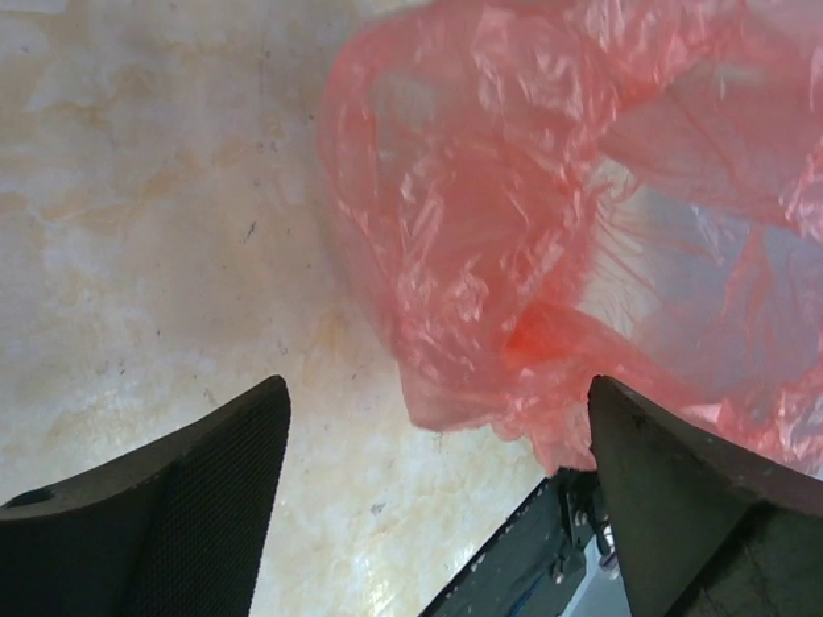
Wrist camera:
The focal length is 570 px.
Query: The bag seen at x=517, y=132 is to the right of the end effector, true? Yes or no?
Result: yes
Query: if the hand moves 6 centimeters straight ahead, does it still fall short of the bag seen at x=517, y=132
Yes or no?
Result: yes
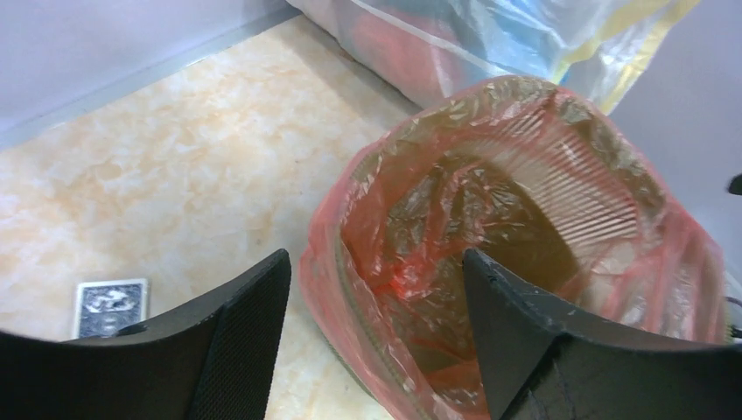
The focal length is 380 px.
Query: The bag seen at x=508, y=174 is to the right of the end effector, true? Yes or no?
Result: yes
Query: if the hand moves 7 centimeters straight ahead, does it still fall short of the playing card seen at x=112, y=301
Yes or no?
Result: yes
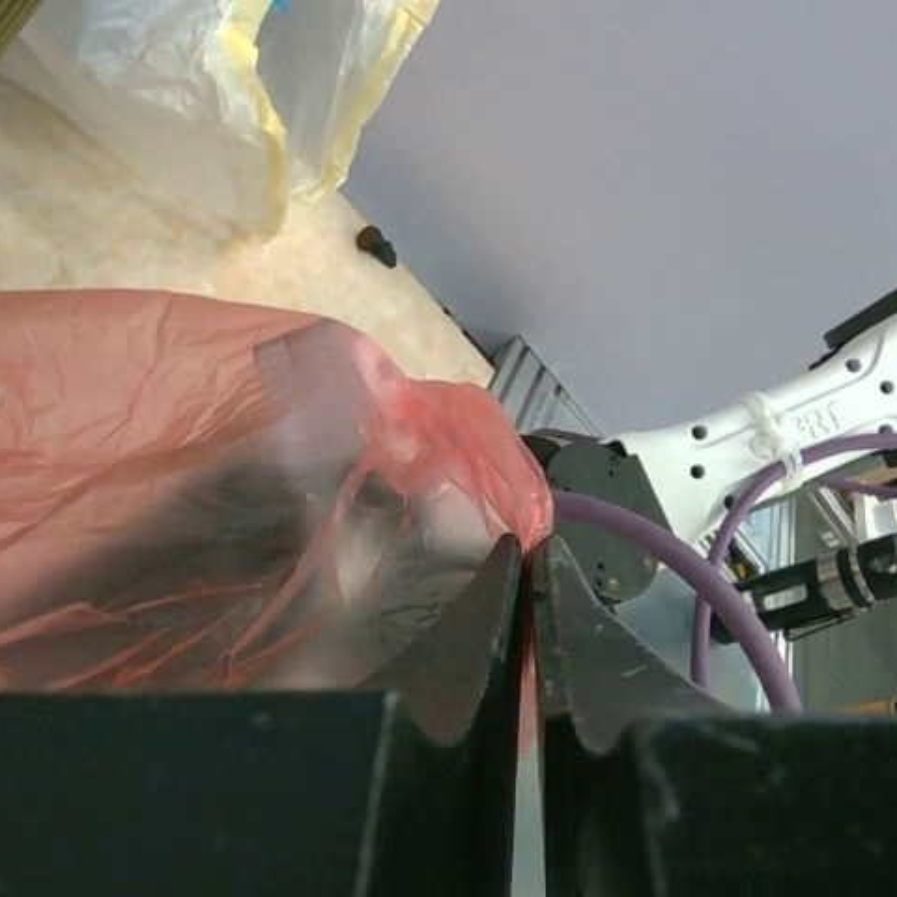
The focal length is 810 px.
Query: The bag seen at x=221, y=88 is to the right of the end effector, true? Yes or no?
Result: no
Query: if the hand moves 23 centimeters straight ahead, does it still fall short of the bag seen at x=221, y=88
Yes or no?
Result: yes
